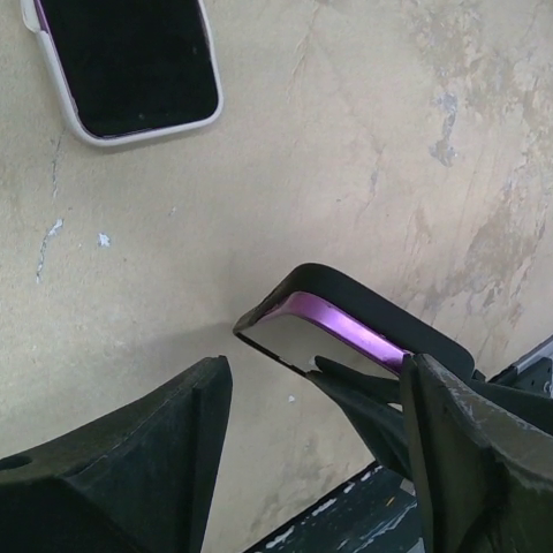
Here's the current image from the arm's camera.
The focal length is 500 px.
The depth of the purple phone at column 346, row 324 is 15 cm.
